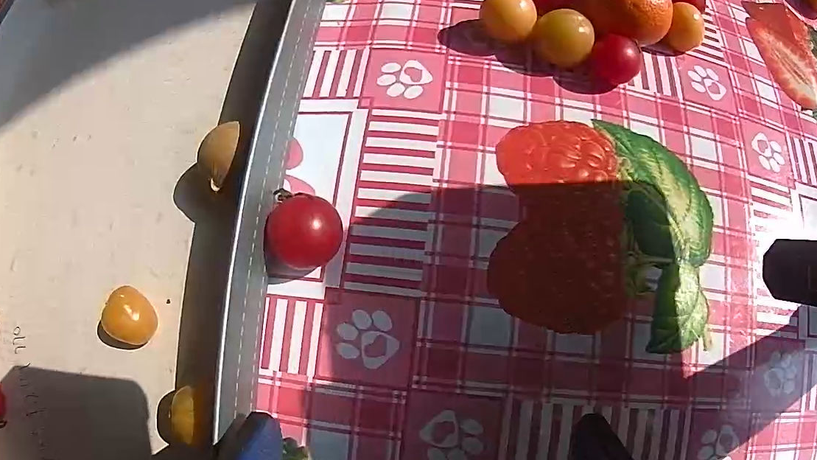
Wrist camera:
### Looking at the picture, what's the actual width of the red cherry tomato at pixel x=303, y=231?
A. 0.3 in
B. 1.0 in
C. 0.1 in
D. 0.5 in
B

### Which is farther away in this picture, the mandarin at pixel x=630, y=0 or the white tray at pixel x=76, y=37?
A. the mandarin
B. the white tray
B

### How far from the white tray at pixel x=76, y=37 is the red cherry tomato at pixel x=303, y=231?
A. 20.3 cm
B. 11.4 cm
A

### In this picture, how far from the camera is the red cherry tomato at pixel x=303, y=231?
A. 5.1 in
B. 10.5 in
A

